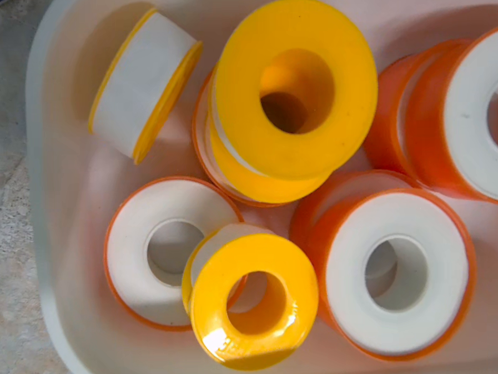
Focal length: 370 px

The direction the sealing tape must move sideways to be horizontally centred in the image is left.
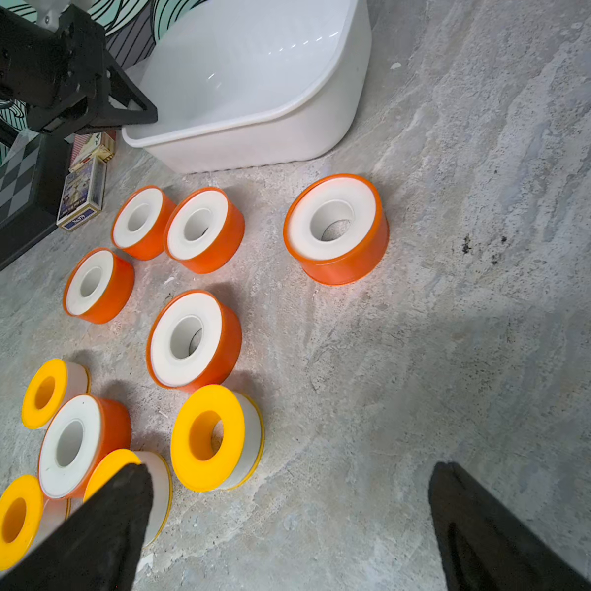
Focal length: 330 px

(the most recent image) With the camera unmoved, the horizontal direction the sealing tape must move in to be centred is right.
